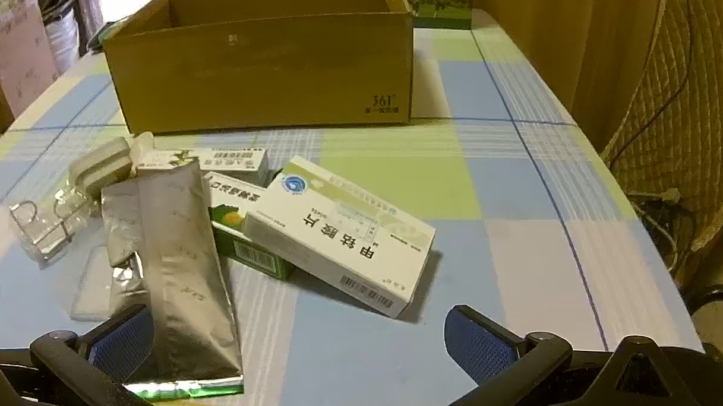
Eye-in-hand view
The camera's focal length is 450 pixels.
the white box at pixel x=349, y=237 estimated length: 0.121 m
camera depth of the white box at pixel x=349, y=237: 0.289 m
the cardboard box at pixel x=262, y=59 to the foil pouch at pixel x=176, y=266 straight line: 0.252 m
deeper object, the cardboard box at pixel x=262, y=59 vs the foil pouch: the cardboard box
